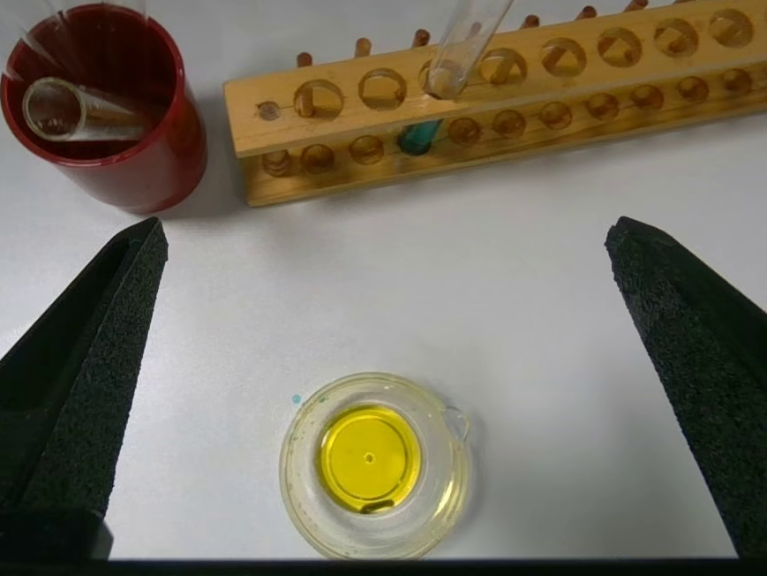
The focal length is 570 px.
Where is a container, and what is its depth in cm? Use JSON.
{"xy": [374, 464], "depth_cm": 30.6}
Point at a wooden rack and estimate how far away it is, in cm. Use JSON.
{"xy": [560, 90], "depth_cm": 26.5}
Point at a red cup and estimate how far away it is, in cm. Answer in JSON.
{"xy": [151, 164], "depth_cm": 26.7}
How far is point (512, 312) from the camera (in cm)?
32.9
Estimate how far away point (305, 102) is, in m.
0.262
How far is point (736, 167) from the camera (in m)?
0.353
